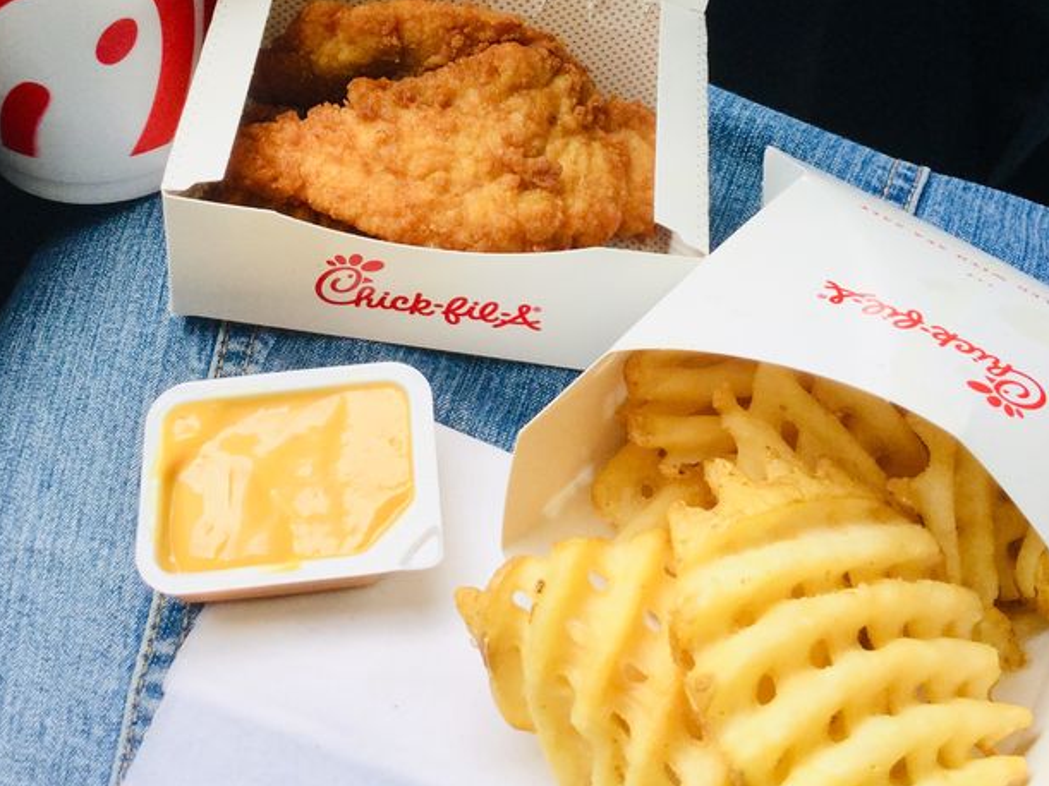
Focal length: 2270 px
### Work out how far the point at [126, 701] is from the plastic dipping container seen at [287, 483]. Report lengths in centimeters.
5.0 centimeters

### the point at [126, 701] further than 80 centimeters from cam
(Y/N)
N

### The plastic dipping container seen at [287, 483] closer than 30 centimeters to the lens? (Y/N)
N

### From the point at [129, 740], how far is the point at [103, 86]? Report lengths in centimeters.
14.3 centimeters

